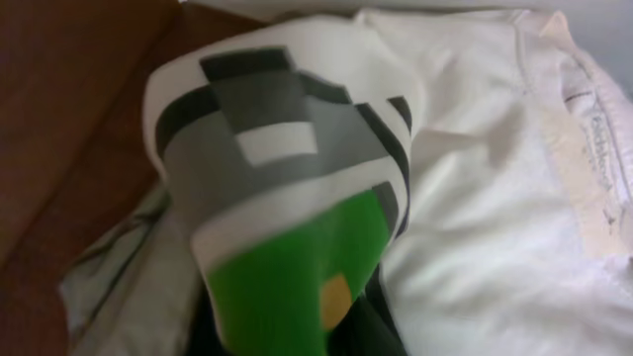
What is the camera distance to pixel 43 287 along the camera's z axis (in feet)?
0.74

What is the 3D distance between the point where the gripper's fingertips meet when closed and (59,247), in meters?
0.24

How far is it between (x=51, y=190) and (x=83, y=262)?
0.252 ft

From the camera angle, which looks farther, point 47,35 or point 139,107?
point 139,107

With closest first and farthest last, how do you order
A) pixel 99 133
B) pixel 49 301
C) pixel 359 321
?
pixel 359 321 → pixel 49 301 → pixel 99 133

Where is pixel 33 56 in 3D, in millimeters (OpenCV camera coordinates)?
(-202, -87, 226)

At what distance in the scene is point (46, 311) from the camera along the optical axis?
0.22 meters

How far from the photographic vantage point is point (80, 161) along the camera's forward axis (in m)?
0.26

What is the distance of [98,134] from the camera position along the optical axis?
0.27 metres

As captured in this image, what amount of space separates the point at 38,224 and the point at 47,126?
76 millimetres

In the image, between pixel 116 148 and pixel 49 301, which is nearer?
pixel 49 301

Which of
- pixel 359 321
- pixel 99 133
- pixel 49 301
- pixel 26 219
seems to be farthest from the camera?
pixel 99 133

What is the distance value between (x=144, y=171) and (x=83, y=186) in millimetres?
50

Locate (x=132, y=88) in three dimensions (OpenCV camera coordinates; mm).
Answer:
(-165, -80, 283)

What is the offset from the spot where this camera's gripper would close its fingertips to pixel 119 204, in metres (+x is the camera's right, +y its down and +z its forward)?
(-0.151, -0.014, 0.149)

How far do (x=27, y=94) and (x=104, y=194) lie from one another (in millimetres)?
86

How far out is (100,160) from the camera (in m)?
0.26

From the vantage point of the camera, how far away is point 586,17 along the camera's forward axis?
0.19 meters

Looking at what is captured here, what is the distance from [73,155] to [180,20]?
0.15 metres

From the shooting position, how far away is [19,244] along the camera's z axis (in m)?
0.24

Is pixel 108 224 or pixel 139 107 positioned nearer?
pixel 108 224

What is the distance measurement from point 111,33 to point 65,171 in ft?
0.40

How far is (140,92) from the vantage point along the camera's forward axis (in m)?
0.28

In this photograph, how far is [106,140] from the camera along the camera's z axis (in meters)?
0.27

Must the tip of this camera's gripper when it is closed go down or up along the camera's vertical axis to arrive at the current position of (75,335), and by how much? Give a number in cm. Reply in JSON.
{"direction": "down", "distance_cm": 6.5}

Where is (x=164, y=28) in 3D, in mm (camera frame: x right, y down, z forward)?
(-144, -142, 300)

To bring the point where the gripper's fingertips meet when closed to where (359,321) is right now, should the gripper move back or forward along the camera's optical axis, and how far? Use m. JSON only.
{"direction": "back", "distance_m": 0.030}
